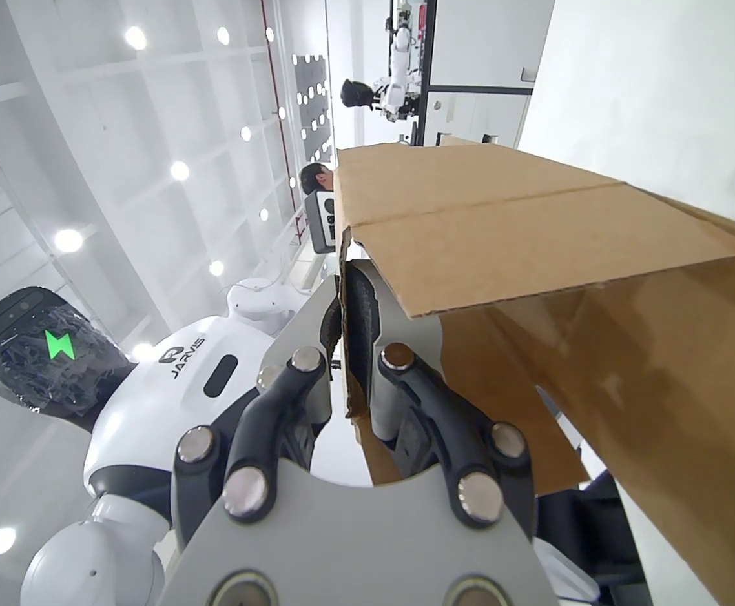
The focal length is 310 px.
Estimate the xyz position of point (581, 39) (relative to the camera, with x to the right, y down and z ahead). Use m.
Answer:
(0.305, -0.374, 0.385)

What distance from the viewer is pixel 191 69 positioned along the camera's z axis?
4.161 meters

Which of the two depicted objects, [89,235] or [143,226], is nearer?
[89,235]

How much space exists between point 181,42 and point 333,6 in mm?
2725

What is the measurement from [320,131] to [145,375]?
23.419ft

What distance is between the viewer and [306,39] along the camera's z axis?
553.4cm

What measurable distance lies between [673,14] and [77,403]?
0.855 meters

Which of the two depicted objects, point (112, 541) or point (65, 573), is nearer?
point (65, 573)

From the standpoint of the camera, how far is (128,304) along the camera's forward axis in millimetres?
3506

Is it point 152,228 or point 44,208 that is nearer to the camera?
point 44,208

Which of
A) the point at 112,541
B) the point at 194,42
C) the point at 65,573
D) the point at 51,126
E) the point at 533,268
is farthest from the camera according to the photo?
the point at 194,42

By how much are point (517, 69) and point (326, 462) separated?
954mm

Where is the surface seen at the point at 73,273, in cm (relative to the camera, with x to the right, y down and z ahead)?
(-288.2, -27.4, 291.2)

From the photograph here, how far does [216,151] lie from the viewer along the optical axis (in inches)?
183.77

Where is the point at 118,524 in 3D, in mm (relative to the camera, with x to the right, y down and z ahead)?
(-289, 258, 352)

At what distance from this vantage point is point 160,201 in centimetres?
384.8

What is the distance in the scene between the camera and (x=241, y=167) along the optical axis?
5.264m

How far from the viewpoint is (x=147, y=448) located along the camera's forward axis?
367 mm

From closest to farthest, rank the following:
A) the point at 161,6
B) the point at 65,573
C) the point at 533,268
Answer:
the point at 533,268, the point at 65,573, the point at 161,6

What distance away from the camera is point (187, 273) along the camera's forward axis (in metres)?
4.296

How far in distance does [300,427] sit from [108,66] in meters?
4.899

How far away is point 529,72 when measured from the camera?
2.335 ft

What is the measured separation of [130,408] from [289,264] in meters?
6.464
